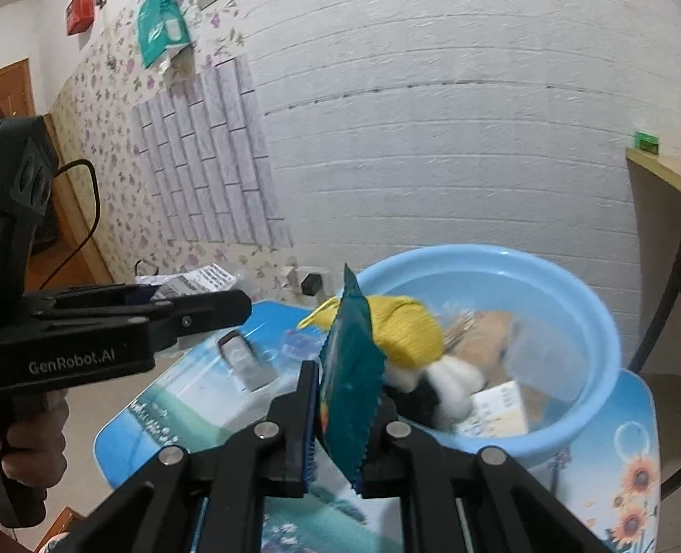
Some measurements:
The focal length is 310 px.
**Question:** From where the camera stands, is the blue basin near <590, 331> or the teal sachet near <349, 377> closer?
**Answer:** teal sachet

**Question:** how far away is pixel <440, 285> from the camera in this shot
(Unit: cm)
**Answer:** 33.8

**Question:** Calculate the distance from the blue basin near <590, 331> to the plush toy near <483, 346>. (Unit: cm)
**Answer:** 10.4

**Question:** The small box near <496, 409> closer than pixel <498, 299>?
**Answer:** Yes.

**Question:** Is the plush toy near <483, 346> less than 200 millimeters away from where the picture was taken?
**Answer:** No.

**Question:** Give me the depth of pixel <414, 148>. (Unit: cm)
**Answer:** 63.3

